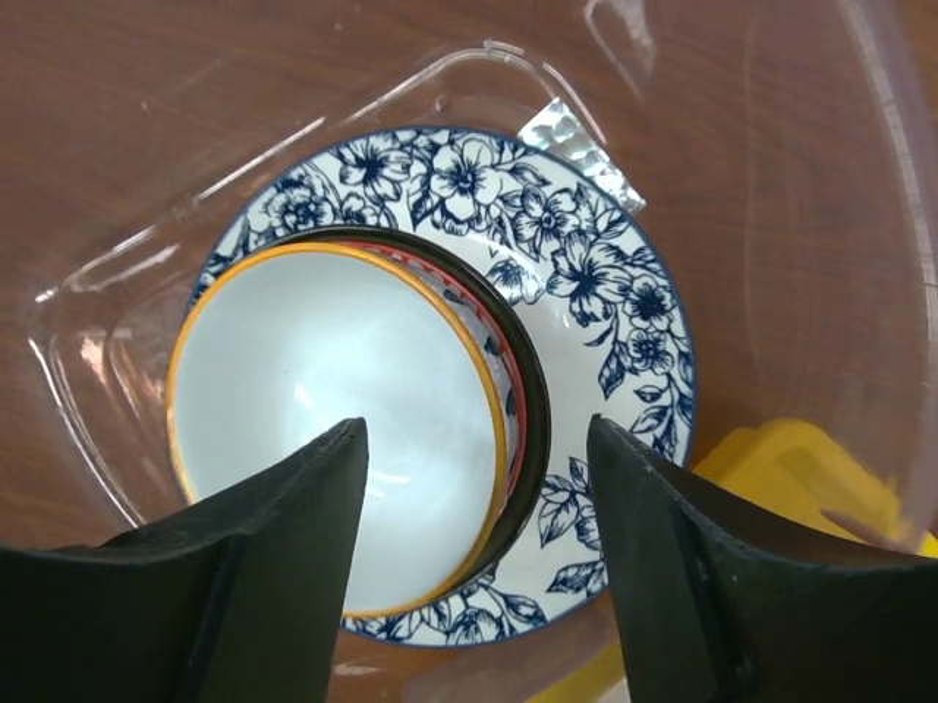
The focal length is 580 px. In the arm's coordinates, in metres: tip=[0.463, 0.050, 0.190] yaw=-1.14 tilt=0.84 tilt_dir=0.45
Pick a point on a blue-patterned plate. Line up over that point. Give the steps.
Blue-patterned plate: at (584, 279)
Going straight down, the gripper lands at: (477, 416)
Error right in the picture ≈ 0.043 m
Error up in the picture ≈ 0.048 m
Picture right, in the arm's axes = (cos(yaw), sin(yaw)) = (cos(-1.14), sin(-1.14)) = (0.418, -0.909)
Picture up, in the arm's axes = (-sin(yaw), cos(yaw)) = (0.909, 0.418)
Move = error right × picture right + error up × picture up = 0.043 × (0.418, -0.909) + 0.048 × (0.909, 0.418) = (0.062, -0.019) m
Goal = tip + move = (0.463, 0.050) + (0.062, -0.019) = (0.525, 0.031) m
Distance to move = √(0.062² + (-0.019)²) = 0.065 m
Lined up already (within 0.02 m)? 0.065 ≥ 0.02, so no
